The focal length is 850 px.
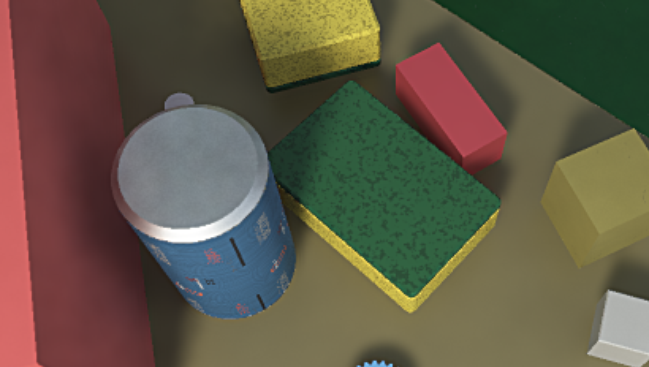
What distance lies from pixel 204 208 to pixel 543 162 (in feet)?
0.736

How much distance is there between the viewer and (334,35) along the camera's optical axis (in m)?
0.498

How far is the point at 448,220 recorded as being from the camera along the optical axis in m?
0.449

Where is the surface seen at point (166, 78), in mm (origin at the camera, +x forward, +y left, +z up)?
(539, 94, 64)

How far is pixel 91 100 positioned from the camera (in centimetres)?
45.8

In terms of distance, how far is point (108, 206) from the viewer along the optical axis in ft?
1.450

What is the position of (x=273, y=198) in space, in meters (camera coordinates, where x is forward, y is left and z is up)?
(0.390, 0.023, -0.007)

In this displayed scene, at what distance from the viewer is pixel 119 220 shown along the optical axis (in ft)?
1.506

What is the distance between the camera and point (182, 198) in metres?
0.367

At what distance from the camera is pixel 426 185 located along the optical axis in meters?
0.459

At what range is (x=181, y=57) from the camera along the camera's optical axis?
54.5cm

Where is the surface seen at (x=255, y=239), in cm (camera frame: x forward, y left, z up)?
(39.0, 3.0, -2.5)

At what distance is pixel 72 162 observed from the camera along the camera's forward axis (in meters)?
0.393

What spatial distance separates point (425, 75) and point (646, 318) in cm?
18.6
